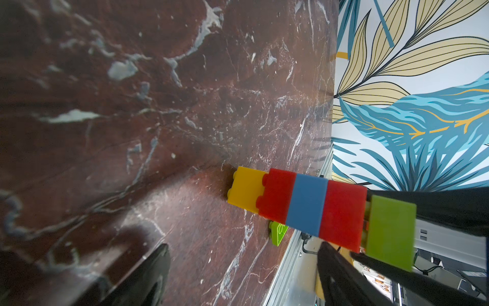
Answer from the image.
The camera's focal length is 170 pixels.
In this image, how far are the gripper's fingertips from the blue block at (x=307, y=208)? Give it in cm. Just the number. 4.2
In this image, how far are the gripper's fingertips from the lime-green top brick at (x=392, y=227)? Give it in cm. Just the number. 8.0
